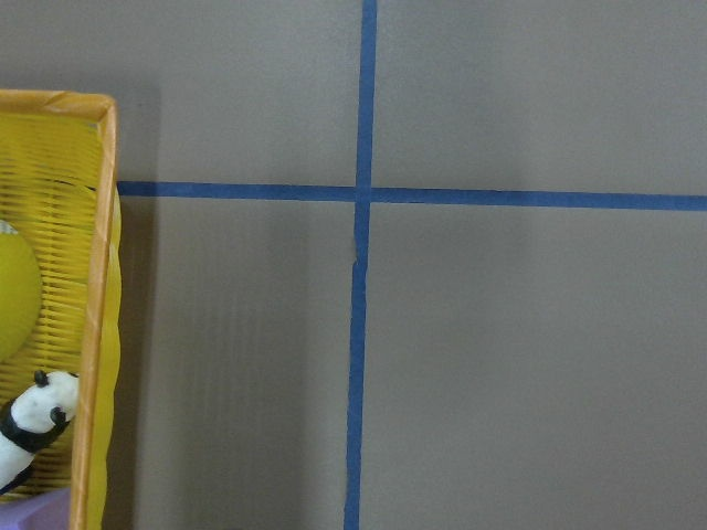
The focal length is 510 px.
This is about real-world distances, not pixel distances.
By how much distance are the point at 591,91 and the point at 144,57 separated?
30.5 cm

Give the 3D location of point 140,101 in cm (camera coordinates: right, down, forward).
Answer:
(-14.7, -11.1, 35.0)

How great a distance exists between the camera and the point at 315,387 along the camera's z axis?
339mm

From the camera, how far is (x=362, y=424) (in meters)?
0.337

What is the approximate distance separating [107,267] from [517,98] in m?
0.276

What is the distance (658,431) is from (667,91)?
8.86 inches

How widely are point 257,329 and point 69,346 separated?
0.405 feet

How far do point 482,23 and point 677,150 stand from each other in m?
0.155

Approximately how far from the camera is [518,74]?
0.343 m

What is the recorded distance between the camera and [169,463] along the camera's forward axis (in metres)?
0.339

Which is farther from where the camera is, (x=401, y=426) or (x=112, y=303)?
(x=401, y=426)

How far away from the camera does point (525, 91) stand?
34.3 cm

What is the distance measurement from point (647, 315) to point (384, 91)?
22.9cm

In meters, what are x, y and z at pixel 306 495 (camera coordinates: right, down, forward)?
(-0.032, 0.153, 0.336)

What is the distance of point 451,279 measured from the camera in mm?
340

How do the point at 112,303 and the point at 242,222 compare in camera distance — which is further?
the point at 242,222

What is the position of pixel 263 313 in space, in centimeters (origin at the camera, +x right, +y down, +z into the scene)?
(-6.1, 3.3, 34.1)

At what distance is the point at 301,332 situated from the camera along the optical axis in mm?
340

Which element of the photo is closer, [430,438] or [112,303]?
[112,303]

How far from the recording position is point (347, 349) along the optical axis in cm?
33.9

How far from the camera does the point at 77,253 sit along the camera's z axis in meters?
0.336
